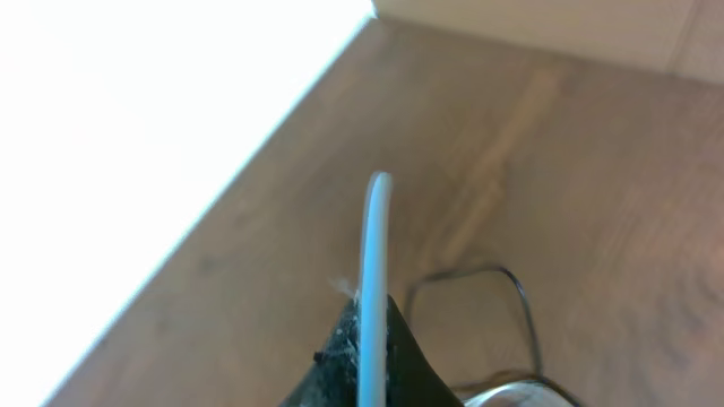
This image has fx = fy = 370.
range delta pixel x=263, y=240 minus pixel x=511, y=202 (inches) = 5
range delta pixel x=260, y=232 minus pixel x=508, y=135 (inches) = 4
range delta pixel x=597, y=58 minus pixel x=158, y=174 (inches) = -3
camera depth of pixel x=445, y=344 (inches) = 13
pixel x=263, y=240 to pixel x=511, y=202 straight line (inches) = 12
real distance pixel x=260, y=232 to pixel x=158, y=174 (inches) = 6
